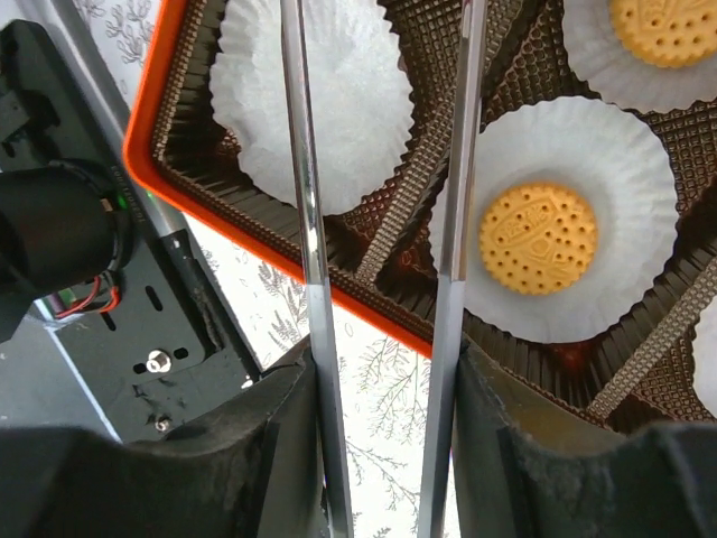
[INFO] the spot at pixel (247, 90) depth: 0.21 meters
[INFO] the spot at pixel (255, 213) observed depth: 0.21 meters
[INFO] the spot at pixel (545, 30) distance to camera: 0.18 meters
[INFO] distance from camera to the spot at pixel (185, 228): 0.28 meters
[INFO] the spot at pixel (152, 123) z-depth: 0.20 meters
